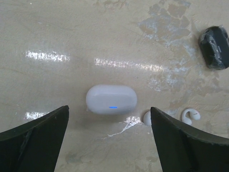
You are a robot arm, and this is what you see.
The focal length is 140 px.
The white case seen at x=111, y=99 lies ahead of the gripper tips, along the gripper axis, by 1.0 in.
